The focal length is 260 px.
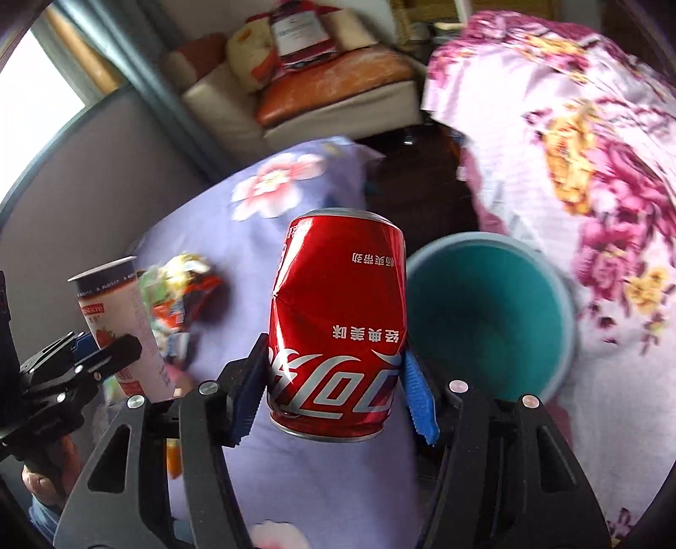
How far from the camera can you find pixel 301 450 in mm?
192

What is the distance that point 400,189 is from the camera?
0.984 m

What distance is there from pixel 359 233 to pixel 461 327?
423 millimetres

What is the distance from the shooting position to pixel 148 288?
281 mm

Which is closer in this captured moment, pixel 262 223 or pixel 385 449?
pixel 385 449

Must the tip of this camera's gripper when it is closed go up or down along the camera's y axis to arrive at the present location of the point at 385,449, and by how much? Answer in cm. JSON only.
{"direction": "down", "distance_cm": 11.1}

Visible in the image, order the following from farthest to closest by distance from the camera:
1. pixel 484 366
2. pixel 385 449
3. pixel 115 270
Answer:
1. pixel 484 366
2. pixel 385 449
3. pixel 115 270

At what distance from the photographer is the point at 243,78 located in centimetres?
91.8

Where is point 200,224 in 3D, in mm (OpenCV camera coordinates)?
(-238, -85, 415)

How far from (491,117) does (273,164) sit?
0.383m

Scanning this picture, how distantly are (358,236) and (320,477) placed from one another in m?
0.207

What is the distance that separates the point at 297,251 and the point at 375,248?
0.030 m

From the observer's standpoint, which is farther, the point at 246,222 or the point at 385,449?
the point at 246,222

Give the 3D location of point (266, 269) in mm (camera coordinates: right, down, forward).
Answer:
(-81, -4, 303)

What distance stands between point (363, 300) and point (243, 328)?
8.67 inches

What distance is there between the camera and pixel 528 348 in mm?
303

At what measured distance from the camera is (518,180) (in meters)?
0.299

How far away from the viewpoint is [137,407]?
0.056 metres

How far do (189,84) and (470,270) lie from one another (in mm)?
1115

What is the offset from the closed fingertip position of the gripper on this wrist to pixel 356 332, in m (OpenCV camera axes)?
(0.007, -0.014, -0.036)

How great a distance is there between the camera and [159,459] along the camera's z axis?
4.7cm

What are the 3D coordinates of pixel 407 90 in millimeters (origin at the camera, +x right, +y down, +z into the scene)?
(280, -691, 780)

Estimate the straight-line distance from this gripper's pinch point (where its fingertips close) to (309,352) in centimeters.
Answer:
3.9

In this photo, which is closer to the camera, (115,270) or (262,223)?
(115,270)

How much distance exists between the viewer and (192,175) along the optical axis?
0.979m

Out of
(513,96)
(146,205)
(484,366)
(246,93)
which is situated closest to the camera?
(513,96)

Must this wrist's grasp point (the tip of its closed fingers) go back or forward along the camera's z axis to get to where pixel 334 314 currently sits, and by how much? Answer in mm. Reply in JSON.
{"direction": "back", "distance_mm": 35}
